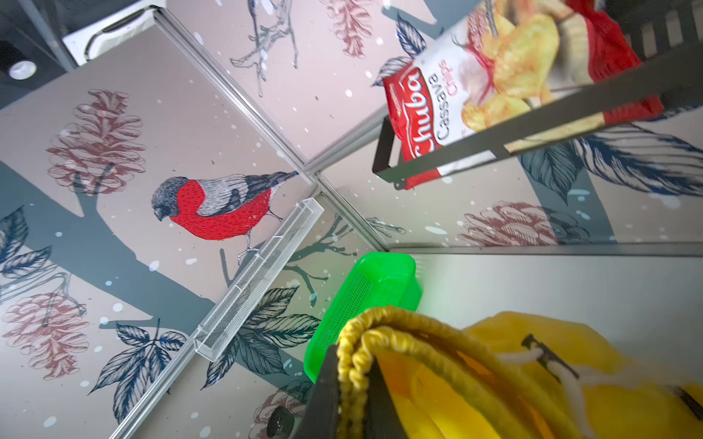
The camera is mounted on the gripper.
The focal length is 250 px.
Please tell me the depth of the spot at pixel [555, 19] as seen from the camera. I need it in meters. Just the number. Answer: 0.222
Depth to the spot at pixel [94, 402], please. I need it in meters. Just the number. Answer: 0.523
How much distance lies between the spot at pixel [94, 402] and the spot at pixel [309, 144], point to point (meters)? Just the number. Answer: 0.749
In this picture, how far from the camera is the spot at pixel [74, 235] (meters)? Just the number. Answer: 0.534
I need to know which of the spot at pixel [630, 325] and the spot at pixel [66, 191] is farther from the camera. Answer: spot at pixel [66, 191]
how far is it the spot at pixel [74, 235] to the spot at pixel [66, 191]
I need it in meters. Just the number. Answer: 0.090
